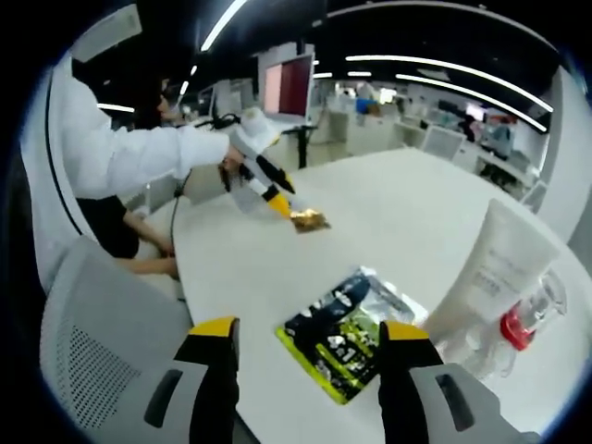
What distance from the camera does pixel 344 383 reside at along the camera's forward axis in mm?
153

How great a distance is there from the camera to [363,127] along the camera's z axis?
2.534 meters

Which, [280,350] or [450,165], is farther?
[450,165]

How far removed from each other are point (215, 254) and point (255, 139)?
0.670ft

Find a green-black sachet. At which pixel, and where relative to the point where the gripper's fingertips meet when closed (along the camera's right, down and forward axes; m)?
(347, 333), offset (0.034, 0.062, 0.072)

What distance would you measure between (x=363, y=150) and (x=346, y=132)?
66.5 cm

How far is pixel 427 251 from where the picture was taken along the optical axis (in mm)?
304

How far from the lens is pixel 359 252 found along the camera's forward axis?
12.10 inches

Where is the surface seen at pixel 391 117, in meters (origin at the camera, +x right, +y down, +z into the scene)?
(1.203, -1.621, 2.289)

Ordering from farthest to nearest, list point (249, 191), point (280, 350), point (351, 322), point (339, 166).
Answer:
point (339, 166)
point (249, 191)
point (351, 322)
point (280, 350)

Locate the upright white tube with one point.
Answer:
[490,273]

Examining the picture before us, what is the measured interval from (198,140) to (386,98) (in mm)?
4578

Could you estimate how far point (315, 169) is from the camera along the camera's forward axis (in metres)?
0.585

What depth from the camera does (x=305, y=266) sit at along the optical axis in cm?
28.5

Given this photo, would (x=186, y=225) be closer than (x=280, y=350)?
No

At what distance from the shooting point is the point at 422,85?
2.881 metres

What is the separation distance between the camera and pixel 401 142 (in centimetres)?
231.8

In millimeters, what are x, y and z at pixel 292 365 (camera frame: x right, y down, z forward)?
(-16, 144, 172)

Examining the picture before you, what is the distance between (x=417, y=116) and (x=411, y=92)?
0.657 meters
